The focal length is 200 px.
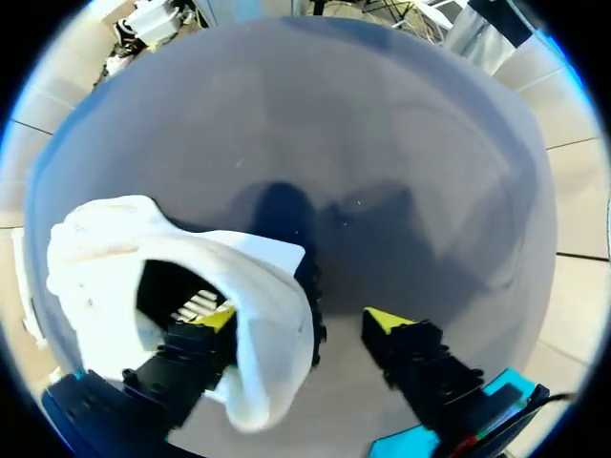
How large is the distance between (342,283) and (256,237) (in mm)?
80

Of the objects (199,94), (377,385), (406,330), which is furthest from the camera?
(377,385)

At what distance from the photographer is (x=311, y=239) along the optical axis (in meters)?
0.162

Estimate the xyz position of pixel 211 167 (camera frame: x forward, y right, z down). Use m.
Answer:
(0.155, -0.080, -0.057)

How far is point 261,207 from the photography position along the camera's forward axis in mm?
159

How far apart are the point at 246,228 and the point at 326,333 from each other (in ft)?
0.377

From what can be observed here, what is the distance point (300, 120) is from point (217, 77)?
11.0 cm

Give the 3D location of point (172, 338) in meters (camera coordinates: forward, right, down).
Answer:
(0.062, -0.054, 0.043)

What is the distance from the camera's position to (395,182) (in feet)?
0.536

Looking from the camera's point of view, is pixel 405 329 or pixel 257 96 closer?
pixel 405 329

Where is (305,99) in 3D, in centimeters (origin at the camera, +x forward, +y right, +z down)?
(15.7, 0.1, -12.3)

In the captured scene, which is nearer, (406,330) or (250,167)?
(406,330)

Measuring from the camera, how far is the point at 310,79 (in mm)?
156

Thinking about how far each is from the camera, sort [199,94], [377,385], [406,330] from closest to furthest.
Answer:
[406,330] < [199,94] < [377,385]

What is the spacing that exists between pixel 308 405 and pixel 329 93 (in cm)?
32.8

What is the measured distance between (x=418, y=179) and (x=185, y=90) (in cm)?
25.9

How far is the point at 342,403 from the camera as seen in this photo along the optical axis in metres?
0.170

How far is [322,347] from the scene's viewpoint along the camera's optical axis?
16.6cm

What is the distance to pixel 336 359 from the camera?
0.167m

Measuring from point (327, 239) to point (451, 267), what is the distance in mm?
139

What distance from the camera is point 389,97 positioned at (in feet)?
0.526

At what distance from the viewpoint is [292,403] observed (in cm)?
16.7
